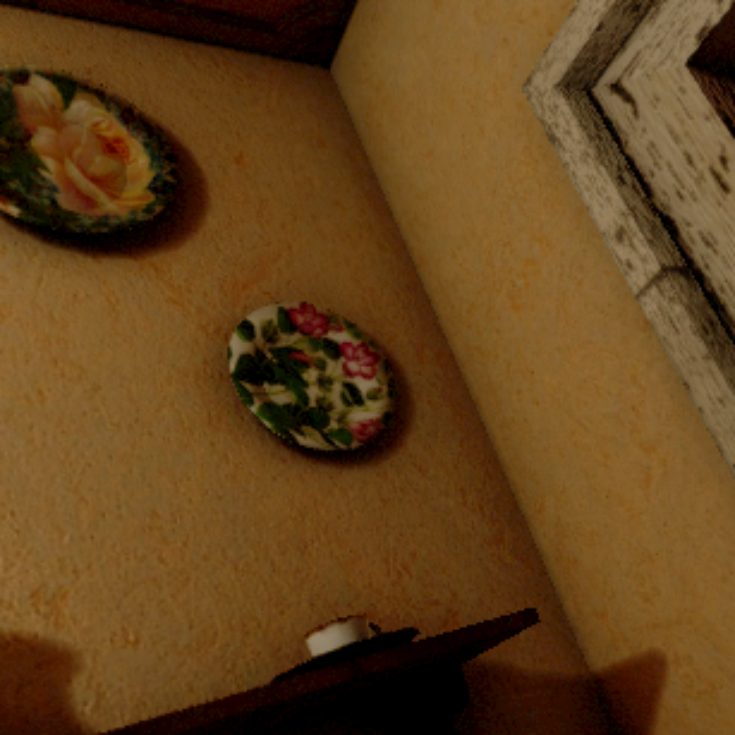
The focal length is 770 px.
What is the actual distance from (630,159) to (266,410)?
2.19ft

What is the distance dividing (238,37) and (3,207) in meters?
0.76

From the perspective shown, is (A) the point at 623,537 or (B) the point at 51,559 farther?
(A) the point at 623,537

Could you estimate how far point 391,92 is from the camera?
169 cm

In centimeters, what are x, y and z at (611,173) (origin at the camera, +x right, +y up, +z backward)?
(36, 27, -112)

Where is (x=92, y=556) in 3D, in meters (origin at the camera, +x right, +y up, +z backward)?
(-0.36, -0.26, -1.03)

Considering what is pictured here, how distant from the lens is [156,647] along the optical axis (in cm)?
99

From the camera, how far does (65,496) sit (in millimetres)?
1064

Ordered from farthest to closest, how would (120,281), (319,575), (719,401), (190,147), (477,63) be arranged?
(190,147), (477,63), (120,281), (319,575), (719,401)

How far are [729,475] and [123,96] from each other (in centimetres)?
128

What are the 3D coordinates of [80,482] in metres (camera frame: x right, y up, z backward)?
(-0.39, -0.17, -1.08)

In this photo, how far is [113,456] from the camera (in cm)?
113

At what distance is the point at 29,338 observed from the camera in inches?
46.6

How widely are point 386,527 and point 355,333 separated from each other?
37 centimetres

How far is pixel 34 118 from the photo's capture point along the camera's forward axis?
1.42 metres

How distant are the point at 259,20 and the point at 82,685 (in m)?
1.40

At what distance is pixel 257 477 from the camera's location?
120cm

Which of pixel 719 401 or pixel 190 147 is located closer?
pixel 719 401

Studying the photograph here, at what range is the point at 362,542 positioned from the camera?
120cm

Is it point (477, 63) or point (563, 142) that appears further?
point (477, 63)

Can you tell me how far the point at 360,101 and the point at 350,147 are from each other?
0.11 m

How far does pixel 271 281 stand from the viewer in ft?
4.75

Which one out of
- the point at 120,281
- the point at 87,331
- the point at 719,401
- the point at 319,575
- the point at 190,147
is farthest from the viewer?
the point at 190,147
